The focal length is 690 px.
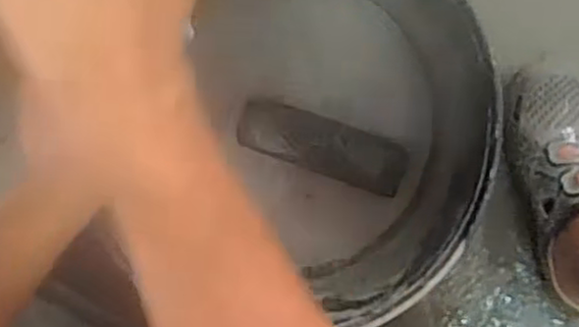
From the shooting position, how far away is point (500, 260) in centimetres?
81.4

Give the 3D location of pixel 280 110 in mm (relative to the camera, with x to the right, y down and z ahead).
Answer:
(-8, -47, 615)

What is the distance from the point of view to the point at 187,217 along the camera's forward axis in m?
0.264

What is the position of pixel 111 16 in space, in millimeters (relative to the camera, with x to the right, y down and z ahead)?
(-58, -48, 226)

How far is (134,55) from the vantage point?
0.235 meters

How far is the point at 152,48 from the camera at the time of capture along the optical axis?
0.238 meters

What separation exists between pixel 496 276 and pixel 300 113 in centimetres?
35.2

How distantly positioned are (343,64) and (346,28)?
0.121 feet

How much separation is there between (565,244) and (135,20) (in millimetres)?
634

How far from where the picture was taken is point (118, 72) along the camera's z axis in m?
0.237

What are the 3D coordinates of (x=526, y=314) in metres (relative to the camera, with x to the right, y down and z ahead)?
(0.274, 0.175, 0.811)

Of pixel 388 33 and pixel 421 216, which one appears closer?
pixel 421 216

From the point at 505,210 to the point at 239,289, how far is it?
0.590 metres

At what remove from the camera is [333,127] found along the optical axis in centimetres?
61.3

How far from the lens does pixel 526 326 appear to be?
31.97 inches

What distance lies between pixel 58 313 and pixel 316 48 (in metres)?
0.372

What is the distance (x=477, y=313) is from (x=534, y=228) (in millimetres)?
120

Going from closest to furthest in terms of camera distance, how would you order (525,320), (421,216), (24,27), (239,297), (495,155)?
(24,27) → (239,297) → (495,155) → (421,216) → (525,320)

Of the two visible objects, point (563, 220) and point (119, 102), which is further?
point (563, 220)

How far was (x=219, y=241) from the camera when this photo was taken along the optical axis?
271 millimetres

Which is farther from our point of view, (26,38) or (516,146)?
(516,146)

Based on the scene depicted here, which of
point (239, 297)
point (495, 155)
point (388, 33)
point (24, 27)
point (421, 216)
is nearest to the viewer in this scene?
point (24, 27)

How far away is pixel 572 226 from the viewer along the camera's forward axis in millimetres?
730
